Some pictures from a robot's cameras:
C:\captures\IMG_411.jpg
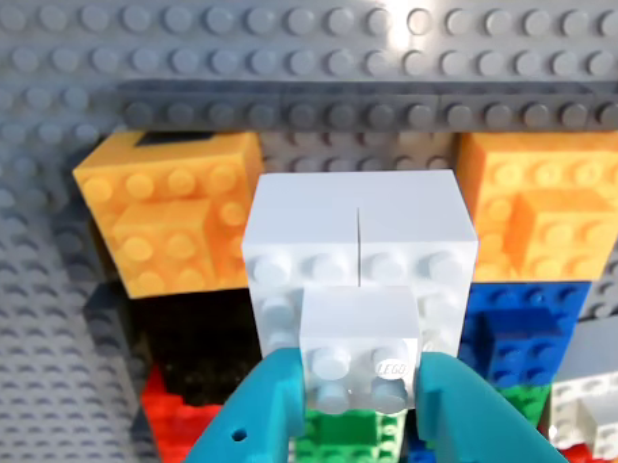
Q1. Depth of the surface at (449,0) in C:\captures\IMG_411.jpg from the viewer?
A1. 8.7 cm.

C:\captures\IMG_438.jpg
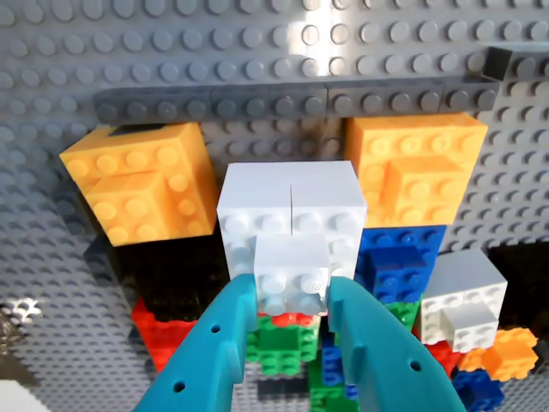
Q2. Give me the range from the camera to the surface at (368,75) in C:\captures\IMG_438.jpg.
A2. 8.3 cm.

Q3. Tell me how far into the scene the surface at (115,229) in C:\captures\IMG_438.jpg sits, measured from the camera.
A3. 7.3 cm.

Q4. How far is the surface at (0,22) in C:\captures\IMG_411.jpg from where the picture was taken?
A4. 9.1 cm.

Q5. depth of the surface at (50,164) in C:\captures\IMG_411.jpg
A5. 10.7 cm.

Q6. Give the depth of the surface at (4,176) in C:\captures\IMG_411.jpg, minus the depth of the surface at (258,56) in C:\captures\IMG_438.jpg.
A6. 3.1 cm.

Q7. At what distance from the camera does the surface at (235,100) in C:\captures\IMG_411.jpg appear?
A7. 8.9 cm.

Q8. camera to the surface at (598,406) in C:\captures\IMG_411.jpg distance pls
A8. 11.6 cm.

